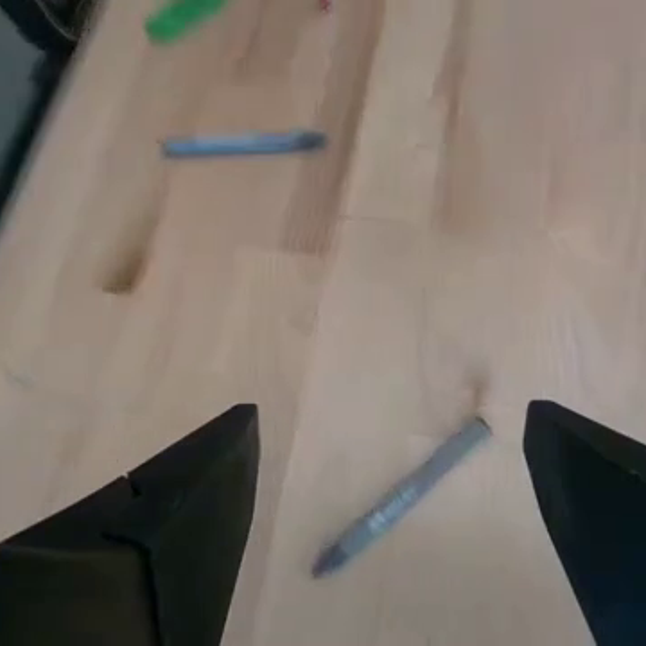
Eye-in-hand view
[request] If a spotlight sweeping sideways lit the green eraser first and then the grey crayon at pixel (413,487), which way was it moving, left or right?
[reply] right
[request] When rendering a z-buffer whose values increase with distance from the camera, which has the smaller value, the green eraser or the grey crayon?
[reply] the grey crayon
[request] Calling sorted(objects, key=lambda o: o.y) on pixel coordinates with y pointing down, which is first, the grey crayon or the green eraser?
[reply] the green eraser
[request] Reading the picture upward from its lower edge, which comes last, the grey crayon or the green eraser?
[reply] the green eraser
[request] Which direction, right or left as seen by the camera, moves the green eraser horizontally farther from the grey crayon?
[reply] left
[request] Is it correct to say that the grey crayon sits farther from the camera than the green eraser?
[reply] no
